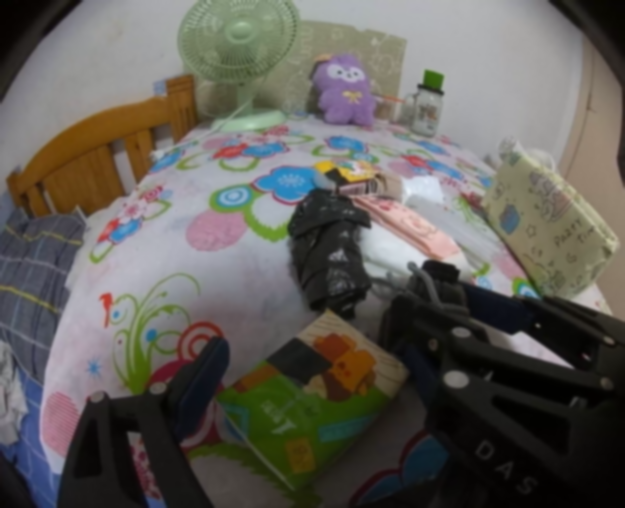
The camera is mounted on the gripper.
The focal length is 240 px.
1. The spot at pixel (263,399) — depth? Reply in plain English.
8.5 centimeters from the camera.
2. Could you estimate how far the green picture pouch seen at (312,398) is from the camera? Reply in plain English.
Looks like 8.7 centimeters.
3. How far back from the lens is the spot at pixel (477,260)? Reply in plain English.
Looks like 19.0 centimeters.
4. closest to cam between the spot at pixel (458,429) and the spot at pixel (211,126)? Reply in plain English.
The spot at pixel (458,429) sits closer.
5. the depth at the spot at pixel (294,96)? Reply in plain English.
Depth: 51.4 centimeters.
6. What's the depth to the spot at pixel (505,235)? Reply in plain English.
Depth: 21.0 centimeters.
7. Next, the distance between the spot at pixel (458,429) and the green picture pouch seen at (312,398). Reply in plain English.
5.9 centimeters
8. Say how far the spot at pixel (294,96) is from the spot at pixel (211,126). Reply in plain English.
My estimate is 24.6 centimeters.
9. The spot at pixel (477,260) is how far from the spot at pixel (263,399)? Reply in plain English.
Straight line: 21.3 centimeters.
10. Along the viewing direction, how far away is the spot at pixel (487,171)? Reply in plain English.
Roughly 39.8 centimeters.
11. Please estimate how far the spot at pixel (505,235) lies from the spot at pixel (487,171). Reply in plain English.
Just about 30.8 centimeters.
